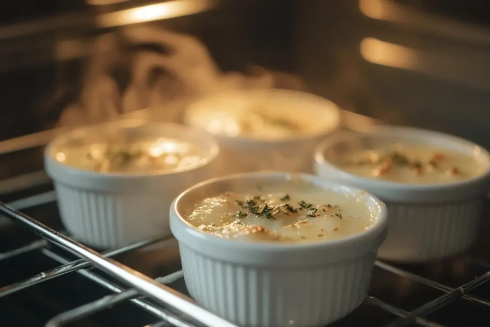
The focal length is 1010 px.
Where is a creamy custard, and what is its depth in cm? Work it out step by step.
Position in the image: (283, 215)
Edge pixels: (184, 217), (372, 215)
Size in pixels = sqrt((372 - 184)**2 + (217 - 215)**2) = 188 px
Real size ~ 8.3 cm
Distance = focal length * real size / size in pixels = 1010 * 8.3 / 188 = 44.6 cm
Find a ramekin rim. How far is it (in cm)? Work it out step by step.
Position in the image: (283, 246)
Edge pixels: (170, 216), (387, 221)
Size in pixels = sqrt((387 - 170)**2 + (221 - 216)**2) = 217 px
Real size ~ 9.0 cm
Distance = focal length * real size / size in pixels = 1010 * 9.0 / 217 = 41.9 cm
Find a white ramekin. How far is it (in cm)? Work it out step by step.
Position in the image: (124, 193)
Edge pixels: (61, 210), (218, 153)
Size in pixels = sqrt((218 - 61)**2 + (210 - 153)**2) = 167 px
Real size ~ 8.2 cm
Distance = focal length * real size / size in pixels = 1010 * 8.2 / 167 = 49.6 cm
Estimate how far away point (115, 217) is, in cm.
49.2
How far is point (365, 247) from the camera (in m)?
0.420
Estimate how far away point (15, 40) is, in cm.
52.2
